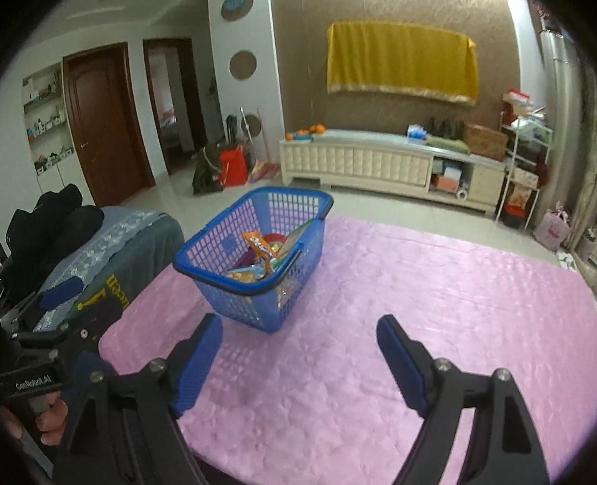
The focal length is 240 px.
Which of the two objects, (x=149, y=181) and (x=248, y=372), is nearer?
(x=248, y=372)

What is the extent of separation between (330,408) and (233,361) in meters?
0.143

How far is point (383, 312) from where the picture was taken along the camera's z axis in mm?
333

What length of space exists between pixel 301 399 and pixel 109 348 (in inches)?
13.35

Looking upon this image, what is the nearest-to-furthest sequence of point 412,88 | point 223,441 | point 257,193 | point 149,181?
point 223,441
point 257,193
point 412,88
point 149,181

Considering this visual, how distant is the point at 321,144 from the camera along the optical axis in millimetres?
1536

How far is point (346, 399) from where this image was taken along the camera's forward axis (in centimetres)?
23.0

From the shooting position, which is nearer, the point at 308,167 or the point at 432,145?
the point at 432,145

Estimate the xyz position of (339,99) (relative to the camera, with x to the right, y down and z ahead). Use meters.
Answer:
(0.316, -1.131, 1.578)

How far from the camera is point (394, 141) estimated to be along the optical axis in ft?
4.478

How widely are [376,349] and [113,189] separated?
285.7 cm

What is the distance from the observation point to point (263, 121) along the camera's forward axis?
187.6 centimetres

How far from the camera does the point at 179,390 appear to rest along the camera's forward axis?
6.1 cm

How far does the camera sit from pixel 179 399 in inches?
2.31

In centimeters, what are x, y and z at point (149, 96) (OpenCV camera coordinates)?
(-167.1, -168.5, 187.4)

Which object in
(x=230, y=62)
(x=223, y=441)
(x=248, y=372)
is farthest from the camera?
(x=230, y=62)

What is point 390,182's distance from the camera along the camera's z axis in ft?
4.886

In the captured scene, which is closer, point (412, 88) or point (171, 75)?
point (412, 88)

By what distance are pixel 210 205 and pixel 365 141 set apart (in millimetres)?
1224

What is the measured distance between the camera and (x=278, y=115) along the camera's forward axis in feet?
5.917

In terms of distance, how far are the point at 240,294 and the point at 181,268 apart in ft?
0.306

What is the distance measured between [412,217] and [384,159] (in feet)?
1.408

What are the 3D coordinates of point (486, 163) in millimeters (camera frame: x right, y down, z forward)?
(1222, -538, 1102)
